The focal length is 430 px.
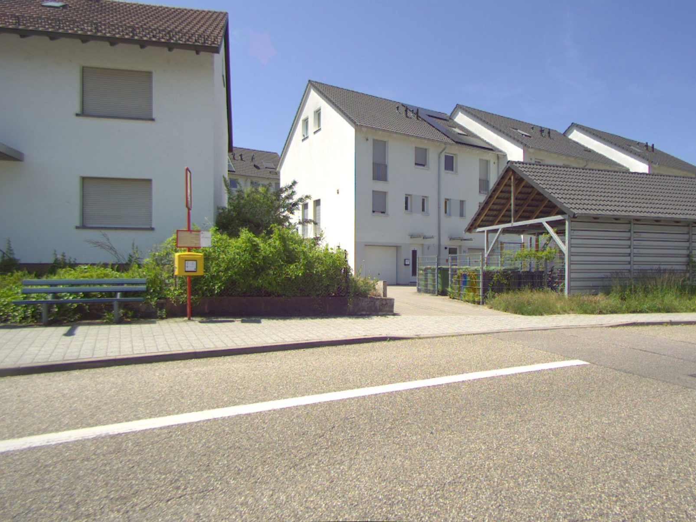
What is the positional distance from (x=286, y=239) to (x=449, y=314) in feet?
14.2

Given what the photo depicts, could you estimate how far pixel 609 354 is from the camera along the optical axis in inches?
270

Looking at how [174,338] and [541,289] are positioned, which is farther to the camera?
[541,289]

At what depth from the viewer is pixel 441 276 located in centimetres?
1599

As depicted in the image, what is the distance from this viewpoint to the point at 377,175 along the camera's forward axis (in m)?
23.9

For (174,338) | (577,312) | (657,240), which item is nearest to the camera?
(174,338)

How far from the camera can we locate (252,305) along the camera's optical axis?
9.42 meters

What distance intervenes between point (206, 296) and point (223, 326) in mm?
1460

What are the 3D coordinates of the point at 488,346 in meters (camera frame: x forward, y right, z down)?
(7.29, 2.43, 1.42)

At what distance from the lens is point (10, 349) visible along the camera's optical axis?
605cm

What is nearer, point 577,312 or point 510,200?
point 577,312

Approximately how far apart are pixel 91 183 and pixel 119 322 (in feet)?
16.9

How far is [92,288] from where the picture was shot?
8291 mm

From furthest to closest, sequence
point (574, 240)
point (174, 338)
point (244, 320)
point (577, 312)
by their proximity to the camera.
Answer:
point (574, 240) > point (577, 312) > point (244, 320) > point (174, 338)

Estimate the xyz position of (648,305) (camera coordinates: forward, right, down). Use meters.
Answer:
(12.03, 8.67, 1.24)

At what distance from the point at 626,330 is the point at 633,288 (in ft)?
14.1

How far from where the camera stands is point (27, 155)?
11088mm

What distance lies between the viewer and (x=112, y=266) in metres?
9.48

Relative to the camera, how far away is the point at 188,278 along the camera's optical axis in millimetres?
9161

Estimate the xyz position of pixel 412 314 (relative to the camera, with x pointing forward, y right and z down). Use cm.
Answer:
(1015, 154, 123)

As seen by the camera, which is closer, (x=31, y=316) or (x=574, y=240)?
(x=31, y=316)

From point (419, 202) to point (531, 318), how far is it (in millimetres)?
15458

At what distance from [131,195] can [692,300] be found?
16.4m
